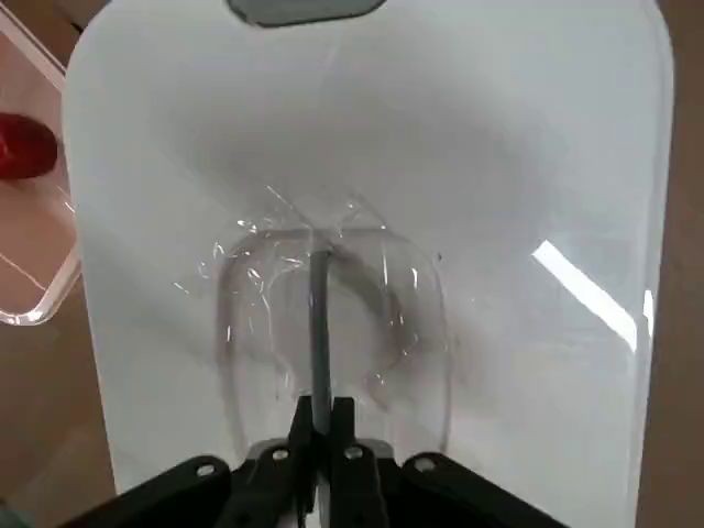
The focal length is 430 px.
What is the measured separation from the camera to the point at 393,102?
0.153 meters

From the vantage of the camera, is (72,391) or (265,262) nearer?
(265,262)

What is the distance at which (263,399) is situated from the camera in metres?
0.179

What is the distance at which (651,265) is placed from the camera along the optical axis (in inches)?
6.19

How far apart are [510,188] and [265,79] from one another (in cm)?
9.8

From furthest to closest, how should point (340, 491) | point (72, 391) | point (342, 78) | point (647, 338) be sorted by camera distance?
point (72, 391) > point (647, 338) > point (342, 78) > point (340, 491)

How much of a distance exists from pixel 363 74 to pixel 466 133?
0.140ft

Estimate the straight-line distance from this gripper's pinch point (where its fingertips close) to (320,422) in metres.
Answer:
0.022

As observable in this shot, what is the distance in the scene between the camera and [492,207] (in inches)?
6.22

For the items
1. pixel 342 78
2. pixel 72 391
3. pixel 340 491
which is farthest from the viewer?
pixel 72 391

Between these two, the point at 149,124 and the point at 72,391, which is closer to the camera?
the point at 149,124

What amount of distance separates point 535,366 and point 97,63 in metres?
0.201

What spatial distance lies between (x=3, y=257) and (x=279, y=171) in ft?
1.408

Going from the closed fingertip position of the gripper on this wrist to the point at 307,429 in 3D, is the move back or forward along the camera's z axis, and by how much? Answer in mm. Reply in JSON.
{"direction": "back", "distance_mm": 29}

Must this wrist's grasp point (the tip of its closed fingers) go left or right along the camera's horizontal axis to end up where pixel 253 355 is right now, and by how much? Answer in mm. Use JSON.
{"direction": "left", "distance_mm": 33}

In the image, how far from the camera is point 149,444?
188 millimetres

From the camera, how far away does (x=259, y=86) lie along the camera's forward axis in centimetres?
15.5

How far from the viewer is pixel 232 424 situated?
0.183m

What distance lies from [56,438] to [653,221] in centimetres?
65.9

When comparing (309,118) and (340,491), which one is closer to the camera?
(340,491)

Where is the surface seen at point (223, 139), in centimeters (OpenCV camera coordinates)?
(-4.9, -4.8, 16.2)

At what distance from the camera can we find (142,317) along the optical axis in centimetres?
17.6

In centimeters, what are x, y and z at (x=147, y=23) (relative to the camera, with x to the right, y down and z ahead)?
(-7.5, -8.9, 15.4)

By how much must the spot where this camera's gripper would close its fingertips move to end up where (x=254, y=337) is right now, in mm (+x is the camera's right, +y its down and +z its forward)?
(-32, -25, 20)

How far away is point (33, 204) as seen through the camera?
1.564ft

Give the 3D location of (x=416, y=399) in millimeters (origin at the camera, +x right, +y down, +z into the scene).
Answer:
(26, 55, 173)

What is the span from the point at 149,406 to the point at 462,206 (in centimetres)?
15.5
